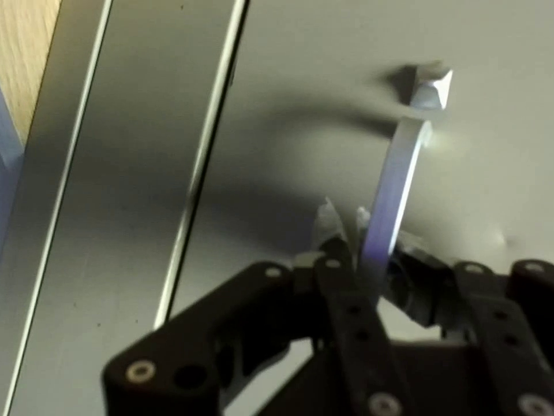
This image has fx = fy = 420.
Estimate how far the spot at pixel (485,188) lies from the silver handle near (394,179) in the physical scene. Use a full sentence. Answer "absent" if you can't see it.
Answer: The direct distance between the silver handle near (394,179) and the spot at pixel (485,188) works out to 0.052 metres.
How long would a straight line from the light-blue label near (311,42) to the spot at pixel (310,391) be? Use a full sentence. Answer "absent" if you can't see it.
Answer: absent
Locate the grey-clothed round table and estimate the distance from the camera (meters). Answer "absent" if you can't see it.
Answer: absent
